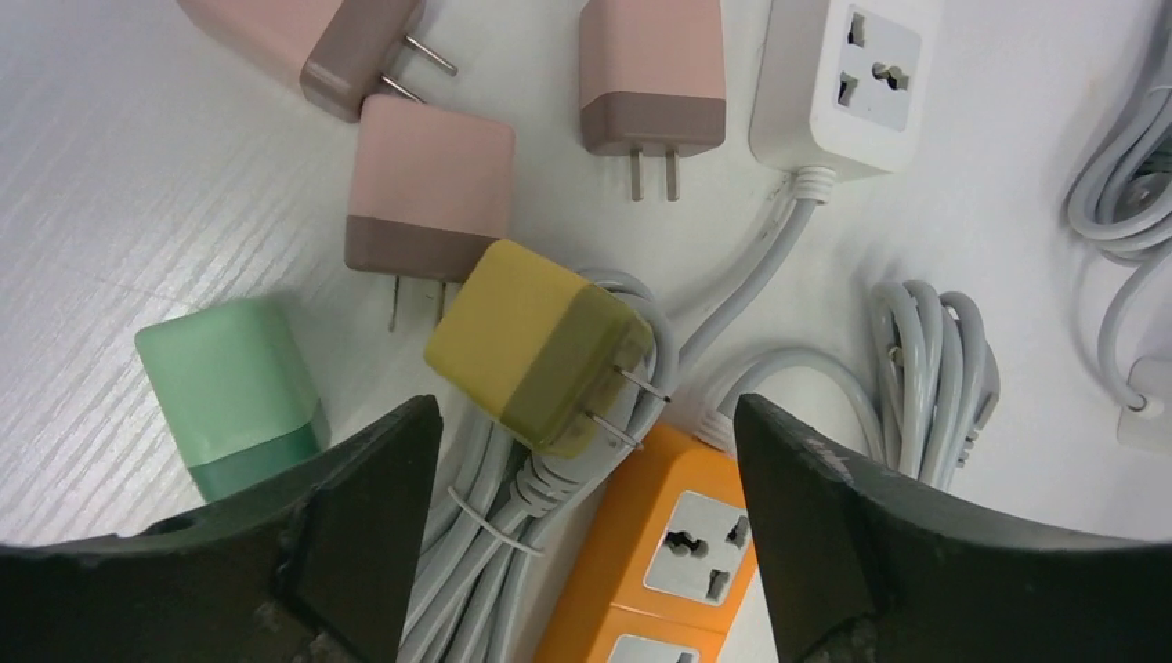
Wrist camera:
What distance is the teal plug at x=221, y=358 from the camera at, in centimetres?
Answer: It's about 13.4 cm away.
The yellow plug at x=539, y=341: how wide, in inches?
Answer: It's about 1.8 in across.
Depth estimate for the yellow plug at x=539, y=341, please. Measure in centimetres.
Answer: About 13.9 cm.
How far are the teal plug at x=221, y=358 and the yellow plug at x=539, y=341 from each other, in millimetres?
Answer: Close to 72 mm.
